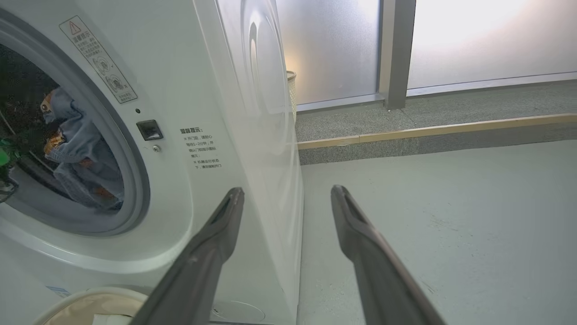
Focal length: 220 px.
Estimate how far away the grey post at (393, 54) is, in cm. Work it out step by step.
True size ≈ 13.2 cm
Edges: (379, 54), (410, 55)
Size in pixels = √((410 − 379)² + (55 − 54)²) = 31 px
Distance = focal length × true size / size in pixels = 220 × 13.2 / 31 = 93.7 cm
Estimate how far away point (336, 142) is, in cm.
91.4
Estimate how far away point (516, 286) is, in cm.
46.3
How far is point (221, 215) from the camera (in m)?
0.09
